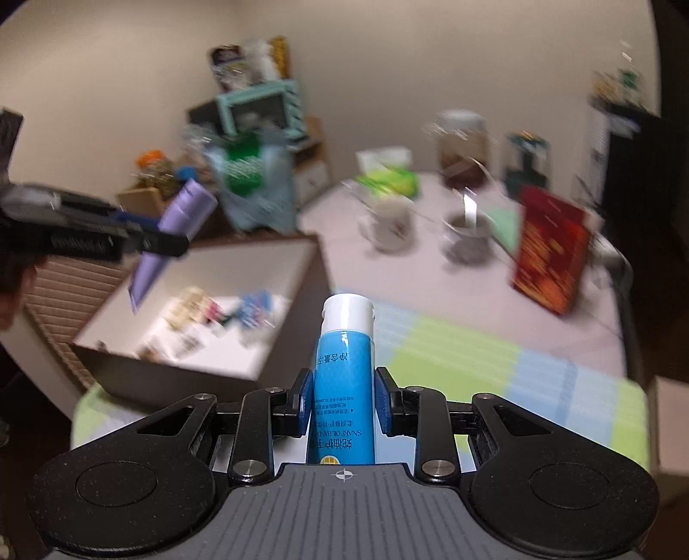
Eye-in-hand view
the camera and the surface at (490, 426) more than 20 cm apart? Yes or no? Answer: No.
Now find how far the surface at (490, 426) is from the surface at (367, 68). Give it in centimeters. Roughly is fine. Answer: My estimate is 145 cm.
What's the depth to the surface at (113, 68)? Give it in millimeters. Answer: Looks like 784 mm.
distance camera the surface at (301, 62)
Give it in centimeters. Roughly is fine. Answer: 121 cm, roughly.
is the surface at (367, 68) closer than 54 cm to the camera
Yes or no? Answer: No.
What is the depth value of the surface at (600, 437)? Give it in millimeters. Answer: It's 250 mm away.
